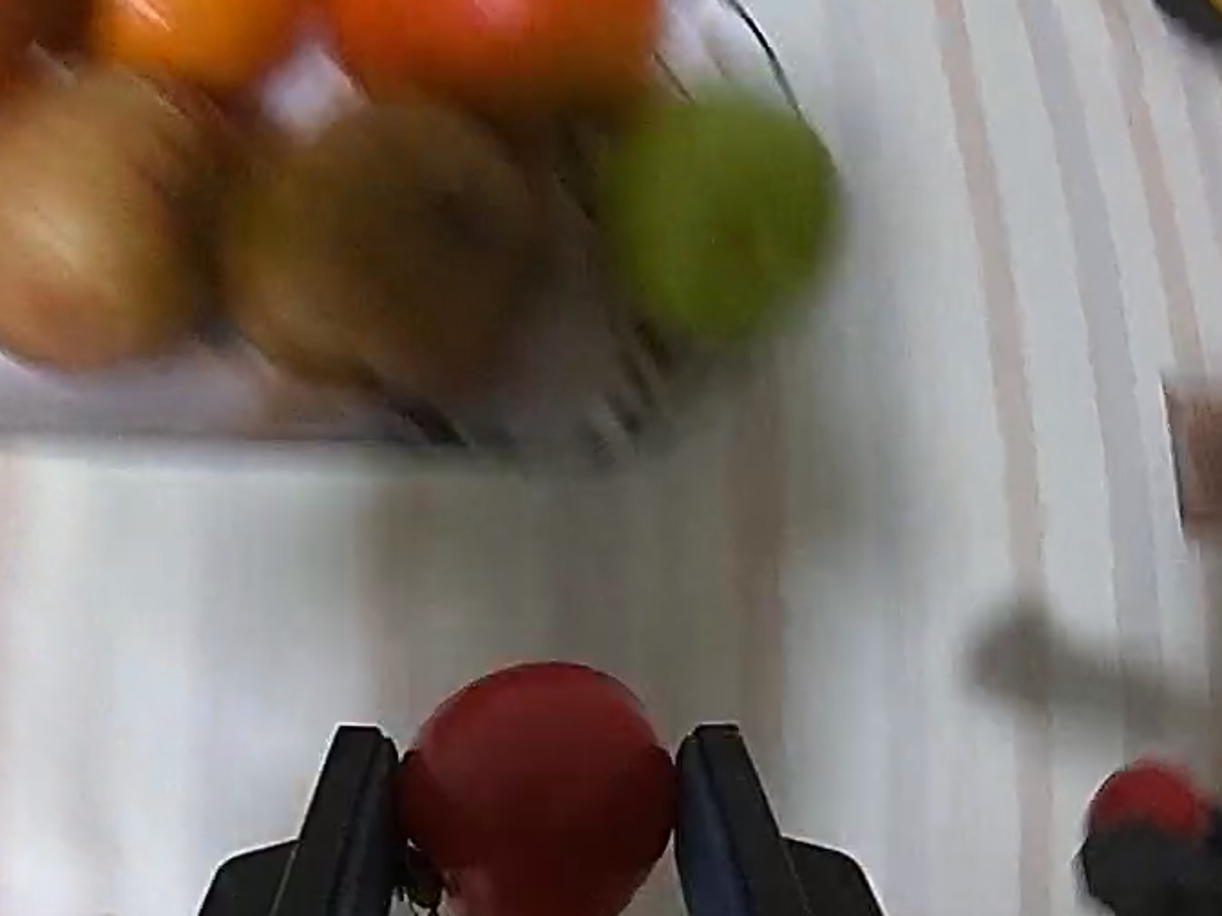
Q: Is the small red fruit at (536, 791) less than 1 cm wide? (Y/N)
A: N
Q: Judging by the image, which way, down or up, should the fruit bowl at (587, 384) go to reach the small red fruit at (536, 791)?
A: down
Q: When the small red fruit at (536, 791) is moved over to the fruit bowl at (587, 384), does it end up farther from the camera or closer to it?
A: farther
